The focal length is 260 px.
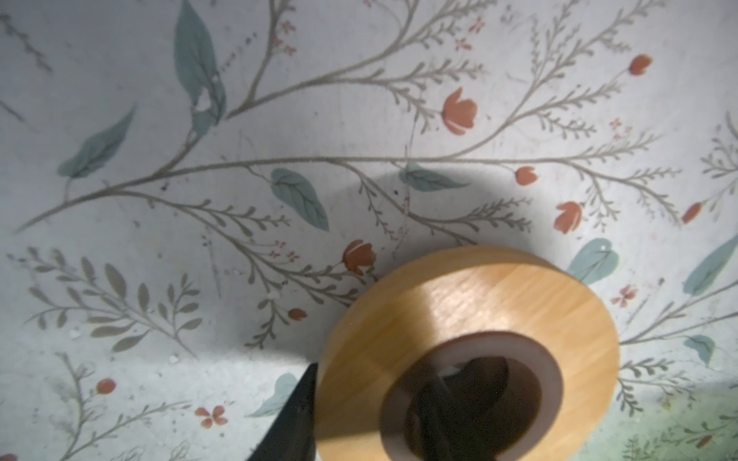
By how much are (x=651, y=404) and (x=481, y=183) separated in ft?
0.52

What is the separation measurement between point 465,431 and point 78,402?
0.14 metres

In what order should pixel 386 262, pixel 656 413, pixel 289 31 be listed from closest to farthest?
pixel 289 31 < pixel 386 262 < pixel 656 413

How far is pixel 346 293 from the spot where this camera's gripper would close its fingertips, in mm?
30

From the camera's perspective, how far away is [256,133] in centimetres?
7.5

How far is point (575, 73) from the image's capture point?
3.11 inches

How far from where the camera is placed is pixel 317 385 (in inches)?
2.85

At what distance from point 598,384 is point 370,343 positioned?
0.08 metres

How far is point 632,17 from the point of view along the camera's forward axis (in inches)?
2.99

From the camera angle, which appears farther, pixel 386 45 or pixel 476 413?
pixel 476 413

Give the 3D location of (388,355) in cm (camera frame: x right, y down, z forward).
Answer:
(0.5, 3.1, 7.0)

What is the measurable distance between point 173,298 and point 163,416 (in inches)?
2.08

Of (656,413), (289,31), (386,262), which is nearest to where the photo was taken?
(289,31)

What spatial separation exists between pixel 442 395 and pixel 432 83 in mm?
85

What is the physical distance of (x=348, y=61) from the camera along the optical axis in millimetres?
72

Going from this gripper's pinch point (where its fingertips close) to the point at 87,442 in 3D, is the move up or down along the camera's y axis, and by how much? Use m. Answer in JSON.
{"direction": "down", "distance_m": 0.028}

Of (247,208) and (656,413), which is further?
(656,413)

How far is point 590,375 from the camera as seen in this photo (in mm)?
83

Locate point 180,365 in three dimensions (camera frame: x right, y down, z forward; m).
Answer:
(-0.070, 0.047, 0.096)

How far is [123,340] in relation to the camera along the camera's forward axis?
0.09 metres

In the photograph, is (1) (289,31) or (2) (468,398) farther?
(2) (468,398)

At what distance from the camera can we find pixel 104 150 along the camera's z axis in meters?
0.07

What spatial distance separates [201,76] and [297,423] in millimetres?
89

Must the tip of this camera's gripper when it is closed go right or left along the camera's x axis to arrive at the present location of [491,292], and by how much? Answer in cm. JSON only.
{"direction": "right", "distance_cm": 3.3}

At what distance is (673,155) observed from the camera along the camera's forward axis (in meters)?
0.09

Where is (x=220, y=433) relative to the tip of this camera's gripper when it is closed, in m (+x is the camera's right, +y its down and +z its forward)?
(-0.062, 0.029, 0.015)

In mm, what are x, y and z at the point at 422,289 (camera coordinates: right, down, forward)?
(13, 14, 65)
